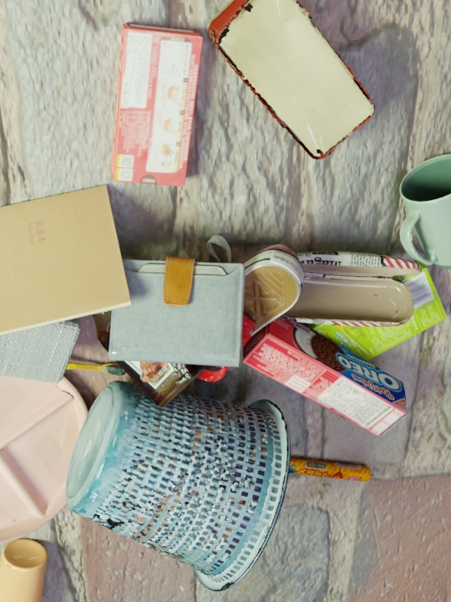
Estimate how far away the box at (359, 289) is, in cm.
86.3
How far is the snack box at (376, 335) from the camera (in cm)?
93.8
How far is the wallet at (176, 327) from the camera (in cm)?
75.6
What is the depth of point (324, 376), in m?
0.89
